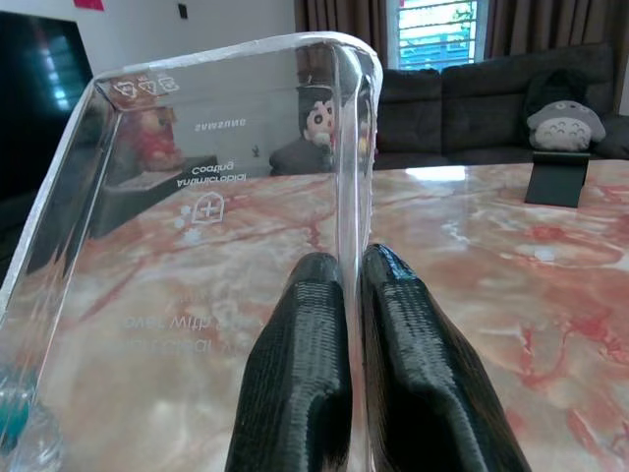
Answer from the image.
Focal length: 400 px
The surface at column 561, row 216 vs the surface at column 560, row 362, which is nearer the lens? -> the surface at column 560, row 362
Taking 60 millimetres as the threshold, is the surface at column 344, row 69 beyond it from the camera? Reply YES or NO. -> YES
depth from camera for the surface at column 602, row 308
Roughly is fine. Spell it out. -> three hundred twenty-nine millimetres
Between the surface at column 572, row 189 and the surface at column 38, row 374, what's the distance? Roughly is fine. Spell it out. -> six hundred eleven millimetres
